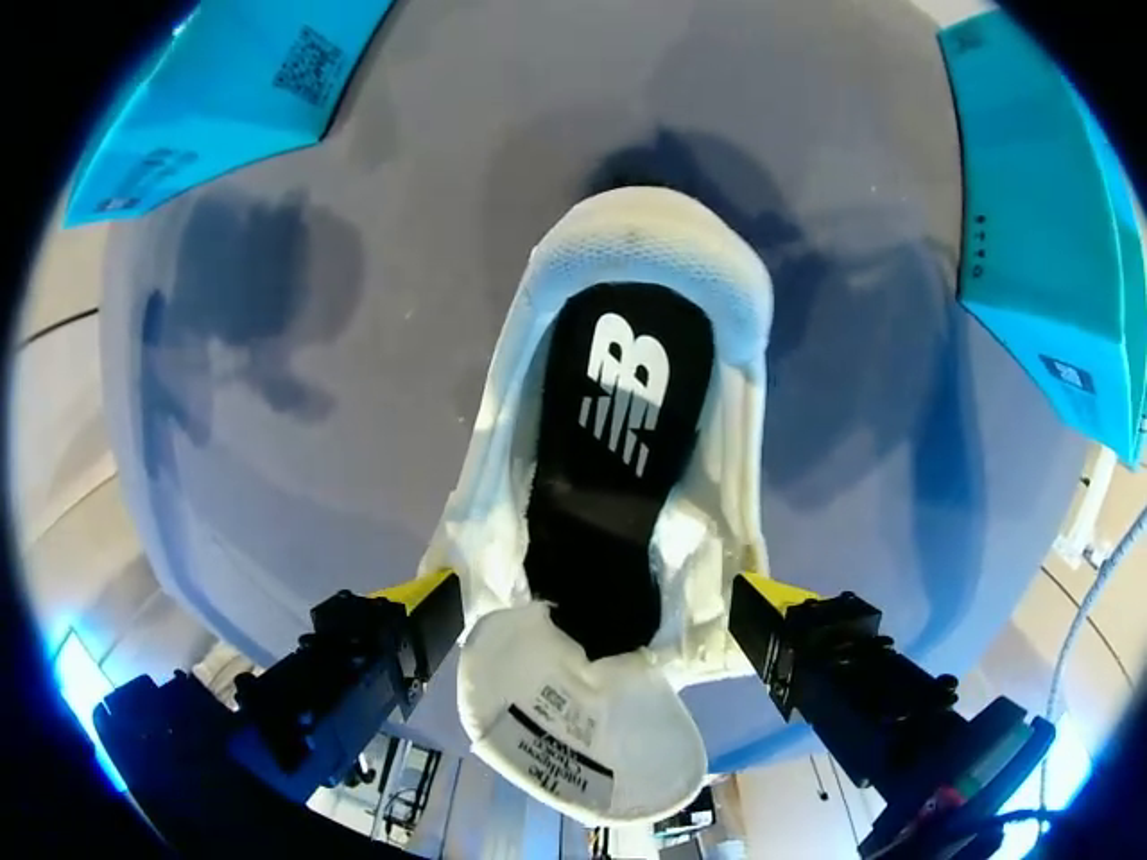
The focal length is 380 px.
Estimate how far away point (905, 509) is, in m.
0.21
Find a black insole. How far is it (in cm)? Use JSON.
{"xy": [631, 348], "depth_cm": 12.6}
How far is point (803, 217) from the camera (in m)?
0.14
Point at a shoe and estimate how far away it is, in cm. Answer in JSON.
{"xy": [599, 529], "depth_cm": 15.2}
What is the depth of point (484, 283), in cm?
16.0
